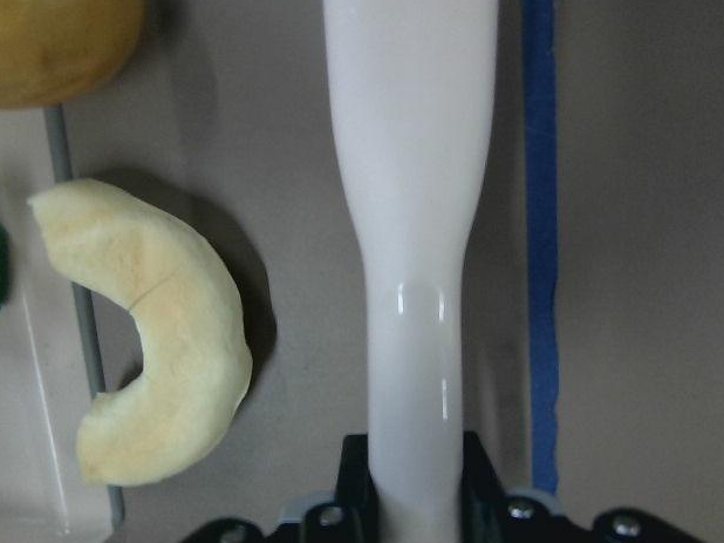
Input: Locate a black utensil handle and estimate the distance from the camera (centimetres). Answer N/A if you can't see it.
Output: N/A
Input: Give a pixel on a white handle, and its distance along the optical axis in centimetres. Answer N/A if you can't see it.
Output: x=412, y=212, 12.1 cm
